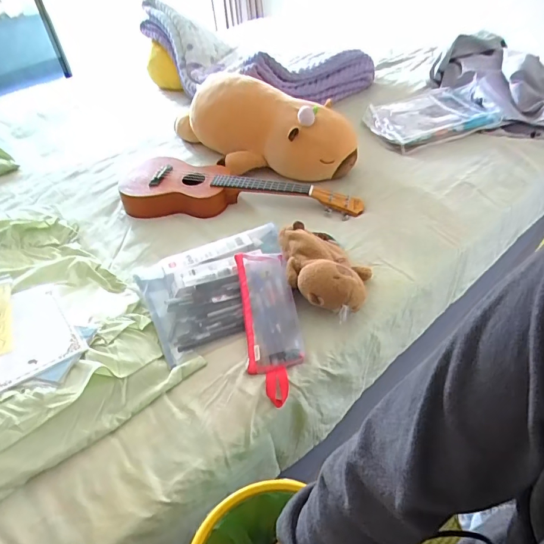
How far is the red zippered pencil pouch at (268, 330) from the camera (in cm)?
72.5
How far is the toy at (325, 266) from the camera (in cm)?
78.6
